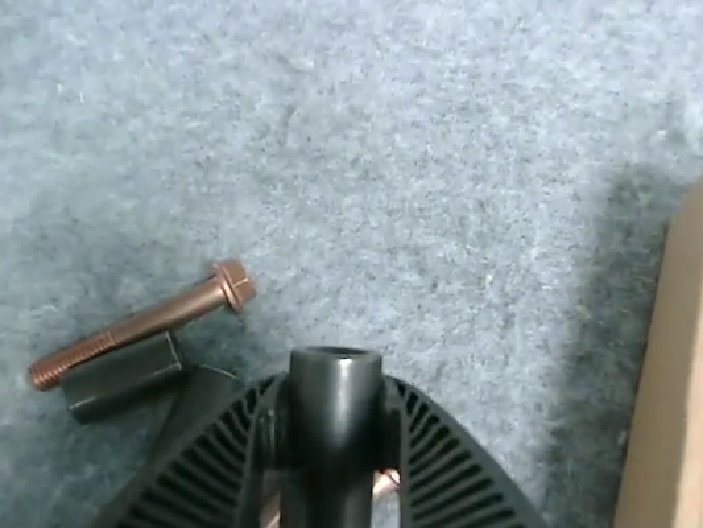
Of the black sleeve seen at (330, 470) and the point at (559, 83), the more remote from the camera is the point at (559, 83).
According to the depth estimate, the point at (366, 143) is 242 millimetres from the camera.
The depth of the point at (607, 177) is 237 millimetres.
